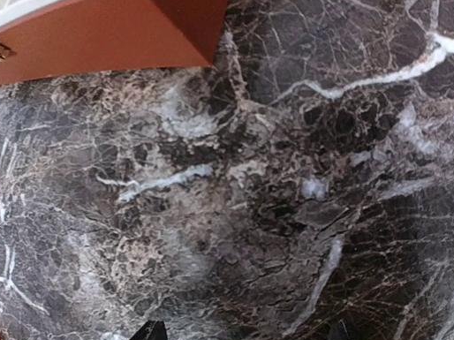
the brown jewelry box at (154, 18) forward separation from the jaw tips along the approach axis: 0.037 m
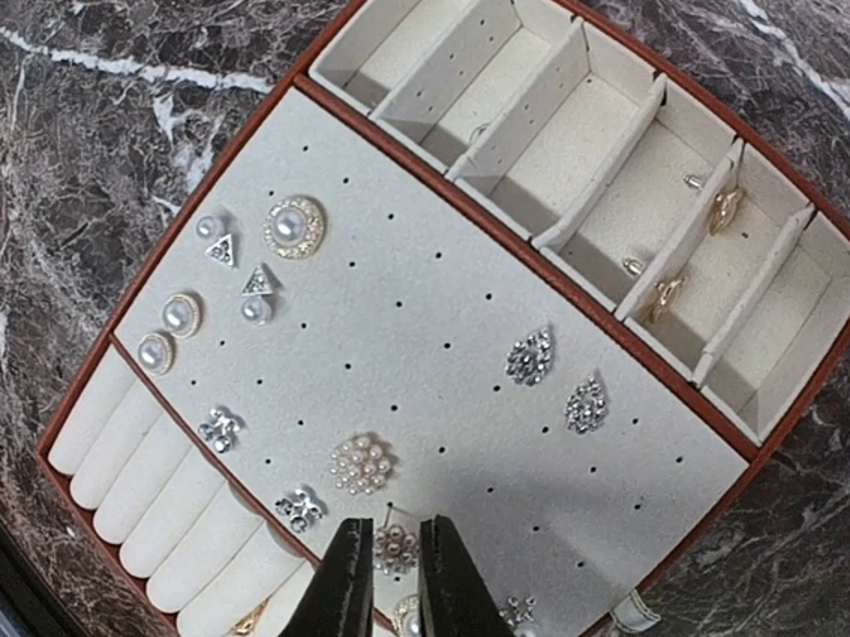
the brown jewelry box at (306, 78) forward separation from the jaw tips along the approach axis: 0.074 m
